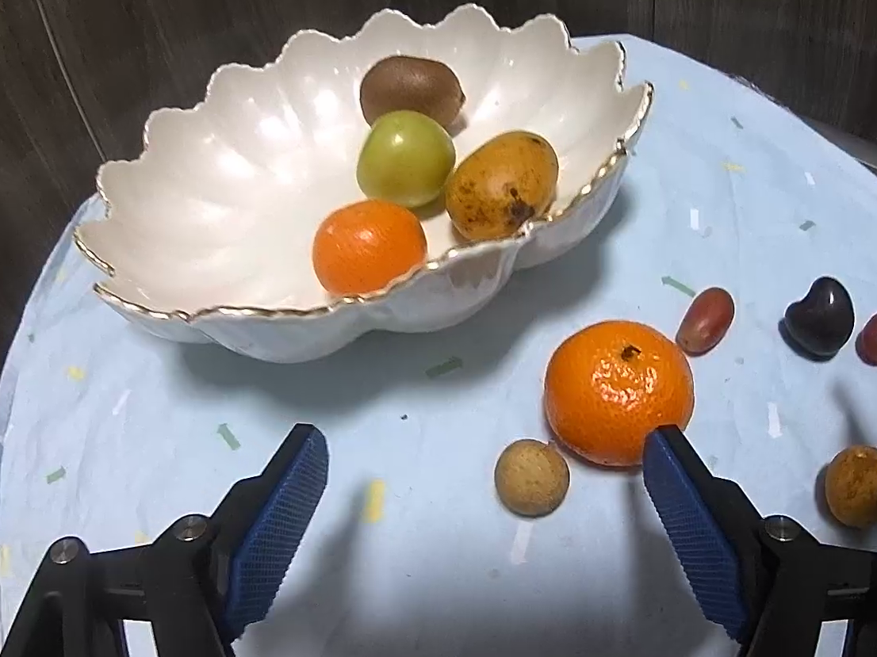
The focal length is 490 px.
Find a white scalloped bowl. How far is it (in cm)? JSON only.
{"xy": [201, 243], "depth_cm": 22.9}
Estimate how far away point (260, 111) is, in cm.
28.6
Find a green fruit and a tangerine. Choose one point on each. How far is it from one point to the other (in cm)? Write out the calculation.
Green fruit: at (408, 150), depth ~ 20.8 cm
Tangerine: at (619, 379), depth ~ 13.0 cm
Difference in the image plane ~ 11.4 cm
Depth difference = 20.8 - 13.0 = 7.8 cm
Distance = sqrt(difference in the image plane**2 + depth difference**2) = sqrt(11.4**2 + 7.8**2) = 13.8 cm
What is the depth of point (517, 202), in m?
0.185
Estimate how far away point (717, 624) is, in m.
0.104
